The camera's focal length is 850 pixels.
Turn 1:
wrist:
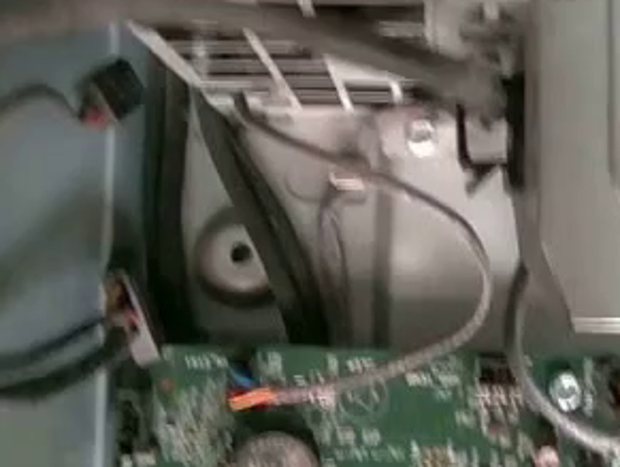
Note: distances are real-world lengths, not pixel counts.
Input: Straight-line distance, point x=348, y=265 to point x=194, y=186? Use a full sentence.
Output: The actual distance between point x=348, y=265 and point x=194, y=186 is close to 0.047 metres.
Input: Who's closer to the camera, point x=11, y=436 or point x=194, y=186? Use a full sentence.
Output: Between point x=194, y=186 and point x=11, y=436, the nearer to the camera turns out to be point x=11, y=436.
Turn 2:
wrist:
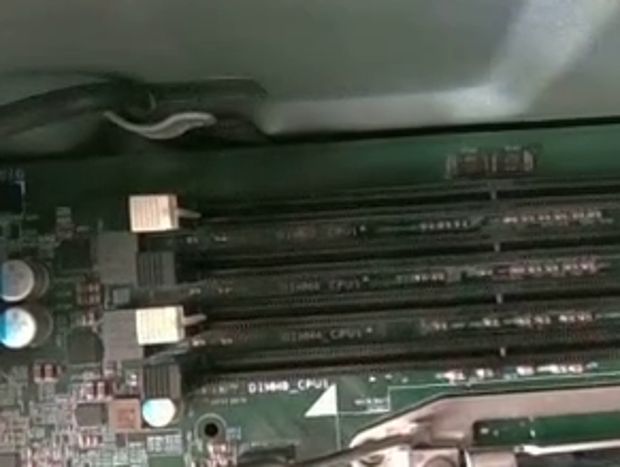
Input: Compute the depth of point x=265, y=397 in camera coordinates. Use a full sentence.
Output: The camera sees point x=265, y=397 at a depth of 0.172 metres.
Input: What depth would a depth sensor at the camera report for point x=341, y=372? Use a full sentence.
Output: From the lens, point x=341, y=372 is about 0.170 metres away.
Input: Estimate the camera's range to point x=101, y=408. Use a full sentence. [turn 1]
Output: The distance from the camera to point x=101, y=408 is 0.210 metres.
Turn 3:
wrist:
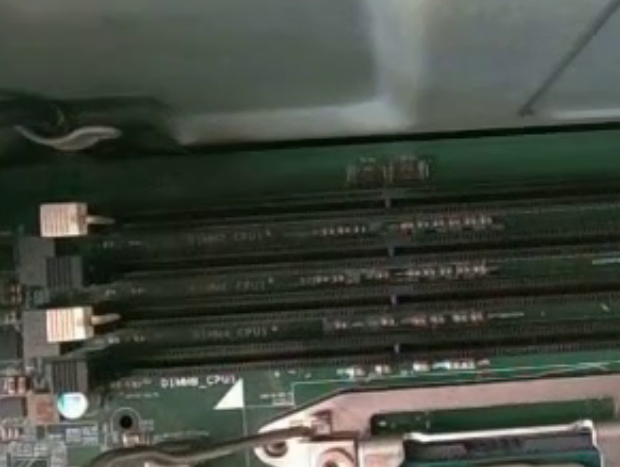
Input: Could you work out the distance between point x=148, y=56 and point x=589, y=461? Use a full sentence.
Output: Between point x=148, y=56 and point x=589, y=461, the distance is 0.118 metres.
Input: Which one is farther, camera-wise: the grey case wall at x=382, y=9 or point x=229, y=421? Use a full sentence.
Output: Of the grey case wall at x=382, y=9 and point x=229, y=421, the more remote from the camera is point x=229, y=421.
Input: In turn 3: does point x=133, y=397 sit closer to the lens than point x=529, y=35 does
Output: no
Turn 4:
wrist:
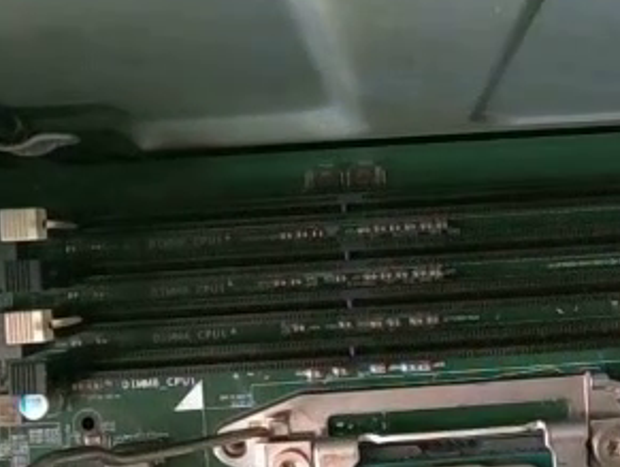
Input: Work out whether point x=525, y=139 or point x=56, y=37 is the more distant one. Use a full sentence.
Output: Of the pair point x=525, y=139 and point x=56, y=37, the one farther out is point x=525, y=139.
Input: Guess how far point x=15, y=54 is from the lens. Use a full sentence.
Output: The distance from the camera to point x=15, y=54 is 0.126 metres.
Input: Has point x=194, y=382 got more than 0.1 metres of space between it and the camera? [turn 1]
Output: yes
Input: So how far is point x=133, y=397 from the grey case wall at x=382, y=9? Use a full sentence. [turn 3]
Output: Going straight from point x=133, y=397 to the grey case wall at x=382, y=9 covers 0.116 metres.
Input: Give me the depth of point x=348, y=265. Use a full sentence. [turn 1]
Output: Point x=348, y=265 is at a depth of 0.228 metres.
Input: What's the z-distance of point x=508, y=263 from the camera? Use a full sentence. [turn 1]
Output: Point x=508, y=263 appears at a camera distance of 0.220 metres.
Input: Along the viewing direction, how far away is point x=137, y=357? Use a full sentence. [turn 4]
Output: Point x=137, y=357 appears at a camera distance of 0.188 metres.
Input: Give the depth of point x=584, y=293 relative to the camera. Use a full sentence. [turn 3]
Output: Along the camera's viewing axis, point x=584, y=293 is 0.173 metres out.
